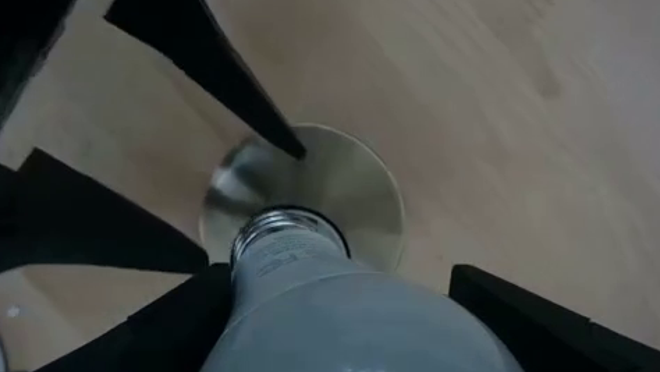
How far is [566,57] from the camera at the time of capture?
21.8cm

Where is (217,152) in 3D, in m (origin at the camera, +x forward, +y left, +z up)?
(0.222, 0.055, 0.016)

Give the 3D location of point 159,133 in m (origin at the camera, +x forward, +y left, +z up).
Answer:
(0.220, 0.084, 0.026)

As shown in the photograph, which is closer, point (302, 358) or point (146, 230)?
point (302, 358)

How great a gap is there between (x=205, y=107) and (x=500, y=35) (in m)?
0.143

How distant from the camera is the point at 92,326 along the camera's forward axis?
0.759 feet

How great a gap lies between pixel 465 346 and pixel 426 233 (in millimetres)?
161

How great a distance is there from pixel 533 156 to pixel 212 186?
156 mm

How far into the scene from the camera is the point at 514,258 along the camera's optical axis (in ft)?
0.747

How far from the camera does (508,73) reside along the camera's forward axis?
0.219 m

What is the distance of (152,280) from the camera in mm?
229

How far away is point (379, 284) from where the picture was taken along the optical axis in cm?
7.4

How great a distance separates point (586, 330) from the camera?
0.242 feet

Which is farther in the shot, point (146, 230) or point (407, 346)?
point (146, 230)

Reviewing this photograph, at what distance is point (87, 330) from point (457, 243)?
19.9 cm

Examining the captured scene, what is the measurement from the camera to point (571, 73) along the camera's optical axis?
21.9cm

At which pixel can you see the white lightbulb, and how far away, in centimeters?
(358, 354), 6.2 centimeters

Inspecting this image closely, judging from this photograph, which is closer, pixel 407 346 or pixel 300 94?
pixel 407 346
